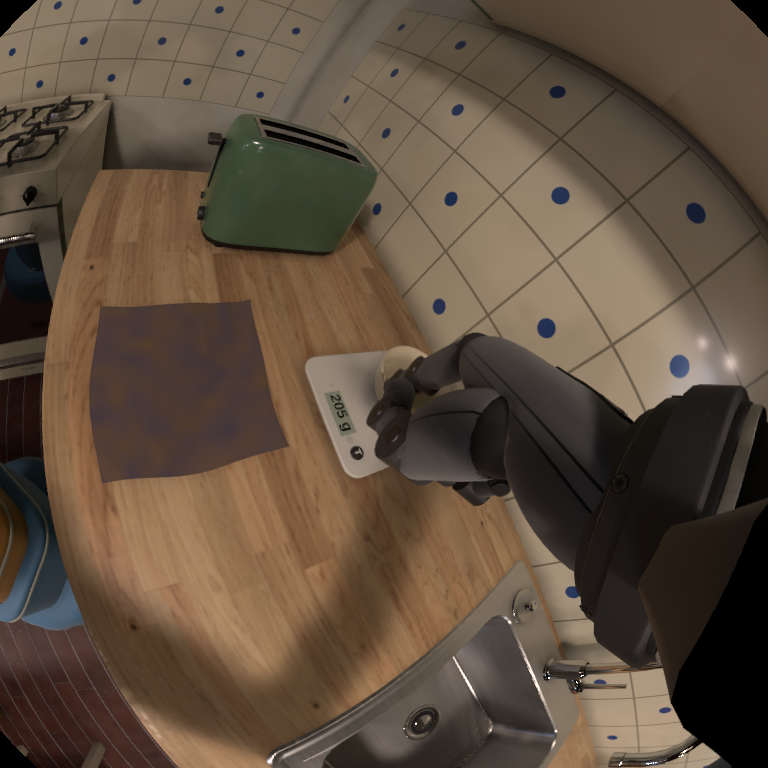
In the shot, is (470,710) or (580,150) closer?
(580,150)

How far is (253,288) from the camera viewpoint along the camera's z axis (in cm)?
42.5

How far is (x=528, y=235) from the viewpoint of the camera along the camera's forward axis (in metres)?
0.415

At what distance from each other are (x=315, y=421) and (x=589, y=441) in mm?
354

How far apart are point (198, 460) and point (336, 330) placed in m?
0.286

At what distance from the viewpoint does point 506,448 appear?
75 millimetres

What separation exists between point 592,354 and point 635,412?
0.345ft

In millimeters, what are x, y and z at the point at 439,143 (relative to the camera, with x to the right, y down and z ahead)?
(112, -486, 492)

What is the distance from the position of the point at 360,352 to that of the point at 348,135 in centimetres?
68.9

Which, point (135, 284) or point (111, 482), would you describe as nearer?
point (111, 482)

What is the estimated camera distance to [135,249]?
1.074ft

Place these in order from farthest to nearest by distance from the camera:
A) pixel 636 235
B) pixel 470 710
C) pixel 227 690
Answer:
pixel 470 710 → pixel 636 235 → pixel 227 690

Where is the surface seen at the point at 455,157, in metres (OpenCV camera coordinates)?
(0.137, -0.433, 0.476)

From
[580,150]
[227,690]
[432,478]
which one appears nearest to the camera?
[432,478]

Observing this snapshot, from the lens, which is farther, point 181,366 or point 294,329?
point 294,329

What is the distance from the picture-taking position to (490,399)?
0.087 metres

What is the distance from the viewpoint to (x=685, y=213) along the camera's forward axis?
226 millimetres

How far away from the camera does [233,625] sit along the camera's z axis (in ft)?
0.697

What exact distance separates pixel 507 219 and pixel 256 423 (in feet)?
1.575

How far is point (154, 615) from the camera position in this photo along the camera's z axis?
0.174m

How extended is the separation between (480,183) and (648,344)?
38.1cm

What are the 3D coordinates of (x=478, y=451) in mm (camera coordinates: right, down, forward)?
(27, 19, 84)

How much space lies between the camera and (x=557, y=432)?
0.062 metres
